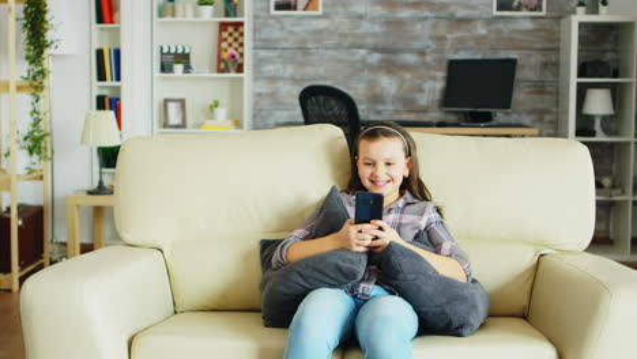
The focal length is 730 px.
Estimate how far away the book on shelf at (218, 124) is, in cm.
481.6
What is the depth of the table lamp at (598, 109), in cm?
472.7
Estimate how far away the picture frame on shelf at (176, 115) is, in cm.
498.4
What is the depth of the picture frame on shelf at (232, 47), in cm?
491.0
